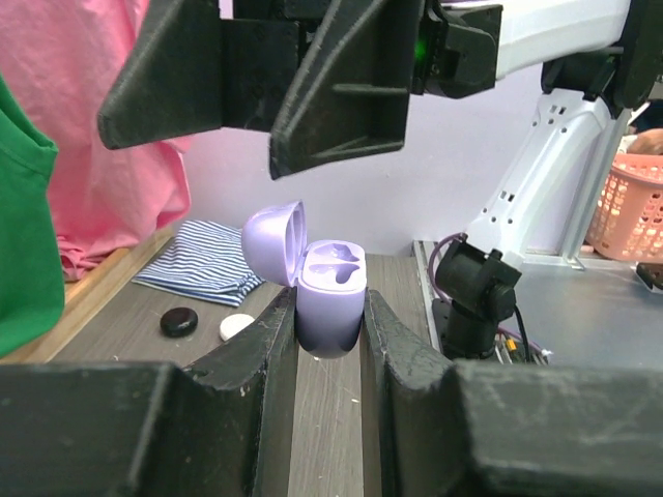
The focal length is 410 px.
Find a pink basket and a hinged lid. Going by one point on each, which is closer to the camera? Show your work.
Pink basket: pixel (627, 223), depth: about 74.1 cm
Hinged lid: pixel (275, 232), depth: about 11.8 cm
Compare the depths: 11.8 < 74.1
Closer to the camera: hinged lid
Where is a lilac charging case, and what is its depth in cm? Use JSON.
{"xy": [325, 269], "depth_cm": 12.8}
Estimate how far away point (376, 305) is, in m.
0.122
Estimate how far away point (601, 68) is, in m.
0.396
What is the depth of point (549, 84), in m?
0.435
